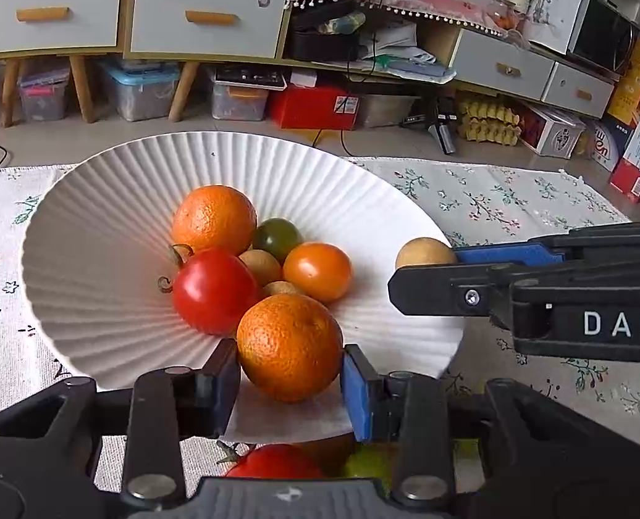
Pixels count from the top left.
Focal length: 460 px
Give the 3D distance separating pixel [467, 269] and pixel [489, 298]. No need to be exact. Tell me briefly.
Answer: About 13 mm apart.
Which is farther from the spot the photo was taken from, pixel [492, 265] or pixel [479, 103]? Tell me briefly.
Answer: Pixel [479, 103], by depth.
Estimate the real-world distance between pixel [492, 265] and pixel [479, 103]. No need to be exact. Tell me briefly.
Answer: Close to 1460 mm.
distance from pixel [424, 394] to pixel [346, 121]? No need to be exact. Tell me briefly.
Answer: It comes to 1200 mm.
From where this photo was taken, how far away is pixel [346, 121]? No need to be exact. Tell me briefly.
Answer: It's about 1225 mm away.
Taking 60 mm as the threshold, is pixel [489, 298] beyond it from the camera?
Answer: Yep.
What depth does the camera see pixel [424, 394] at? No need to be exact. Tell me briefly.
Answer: The camera is 97 mm from pixel [424, 394].
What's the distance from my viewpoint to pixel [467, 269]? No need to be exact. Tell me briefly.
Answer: Approximately 140 mm.
